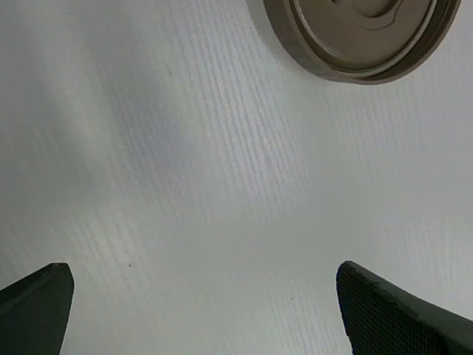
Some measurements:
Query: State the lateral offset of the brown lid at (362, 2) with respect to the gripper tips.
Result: 8.4cm to the right
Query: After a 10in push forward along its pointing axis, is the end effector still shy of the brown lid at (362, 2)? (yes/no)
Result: No
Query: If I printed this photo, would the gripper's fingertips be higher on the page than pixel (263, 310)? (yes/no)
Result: Yes
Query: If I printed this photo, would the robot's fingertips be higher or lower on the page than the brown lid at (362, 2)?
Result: Lower
